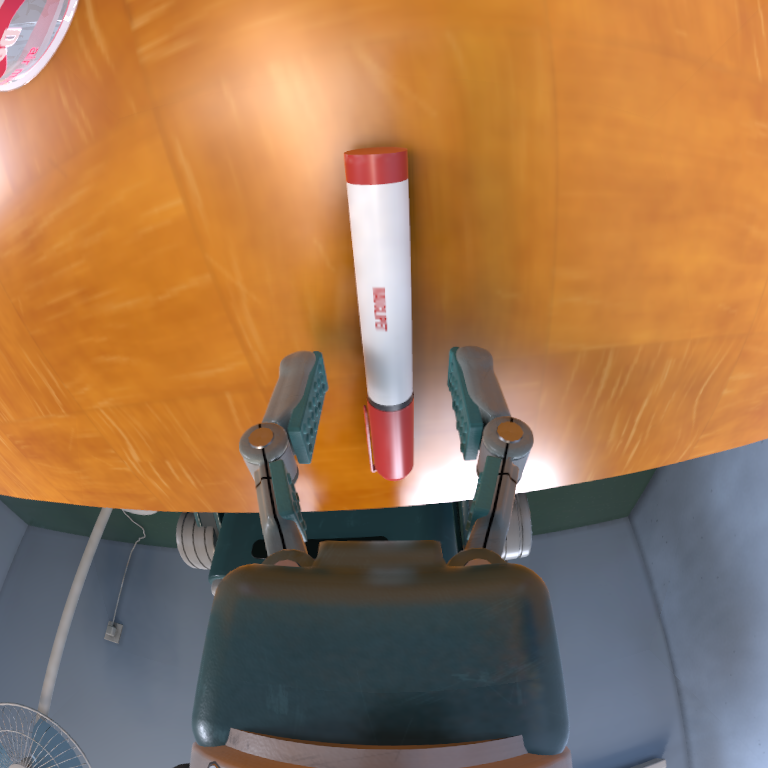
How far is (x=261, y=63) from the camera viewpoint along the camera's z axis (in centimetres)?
8.0

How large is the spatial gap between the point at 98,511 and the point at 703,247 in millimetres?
1762

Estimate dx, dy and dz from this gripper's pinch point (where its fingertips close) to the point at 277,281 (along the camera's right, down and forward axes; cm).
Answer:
(-3.7, -3.6, 0.8)

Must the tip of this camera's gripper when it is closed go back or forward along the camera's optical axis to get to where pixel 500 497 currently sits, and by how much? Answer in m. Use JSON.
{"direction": "back", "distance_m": 0.041}

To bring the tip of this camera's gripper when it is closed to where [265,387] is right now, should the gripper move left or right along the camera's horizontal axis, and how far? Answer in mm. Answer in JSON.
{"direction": "left", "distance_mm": 51}

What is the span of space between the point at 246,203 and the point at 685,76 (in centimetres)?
15.1

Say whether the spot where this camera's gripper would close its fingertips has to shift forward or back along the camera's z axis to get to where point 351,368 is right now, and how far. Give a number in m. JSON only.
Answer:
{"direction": "forward", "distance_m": 0.034}

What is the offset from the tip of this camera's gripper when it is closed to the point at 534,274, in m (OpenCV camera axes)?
(0.051, -0.038, 0.005)

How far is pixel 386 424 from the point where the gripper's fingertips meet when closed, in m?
0.032

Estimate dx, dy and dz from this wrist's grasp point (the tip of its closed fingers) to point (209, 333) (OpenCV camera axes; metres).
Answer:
(-0.069, -0.020, 0.022)

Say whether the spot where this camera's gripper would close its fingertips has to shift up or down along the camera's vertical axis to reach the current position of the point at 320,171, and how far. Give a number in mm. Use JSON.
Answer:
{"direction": "up", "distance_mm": 63}

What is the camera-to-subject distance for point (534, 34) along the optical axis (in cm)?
7.3

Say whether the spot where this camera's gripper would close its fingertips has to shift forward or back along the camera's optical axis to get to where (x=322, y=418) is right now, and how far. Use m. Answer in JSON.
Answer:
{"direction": "forward", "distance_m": 0.052}

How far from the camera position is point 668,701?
2.157 ft

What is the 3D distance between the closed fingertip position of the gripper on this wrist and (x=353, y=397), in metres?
0.046

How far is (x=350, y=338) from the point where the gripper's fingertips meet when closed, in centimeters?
3.3

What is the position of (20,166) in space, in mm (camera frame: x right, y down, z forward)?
(-140, -84, 87)

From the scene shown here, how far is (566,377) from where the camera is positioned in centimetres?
15.5

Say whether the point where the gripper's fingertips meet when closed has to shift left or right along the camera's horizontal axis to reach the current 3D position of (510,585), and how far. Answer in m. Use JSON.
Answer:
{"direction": "right", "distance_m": 0.019}

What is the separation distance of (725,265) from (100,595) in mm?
1961
